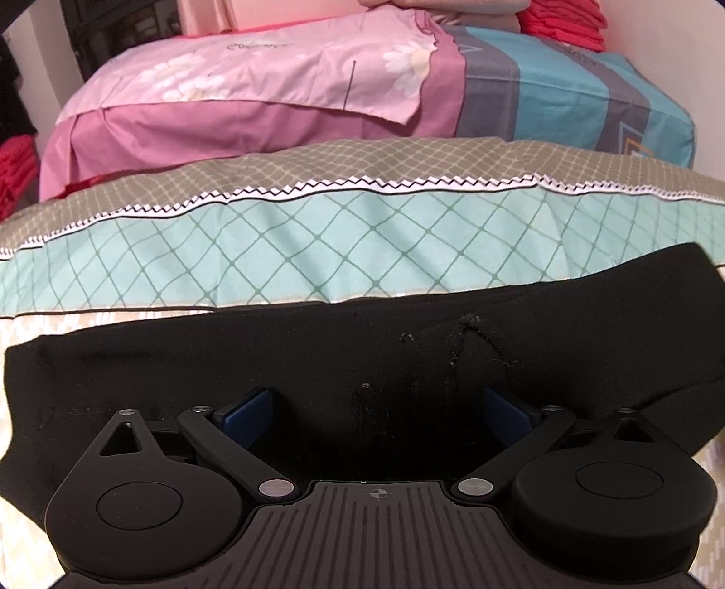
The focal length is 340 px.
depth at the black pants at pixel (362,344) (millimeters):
146
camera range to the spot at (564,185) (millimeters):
246
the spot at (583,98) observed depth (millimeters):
559
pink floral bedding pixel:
(254,76)
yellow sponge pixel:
Not visible.
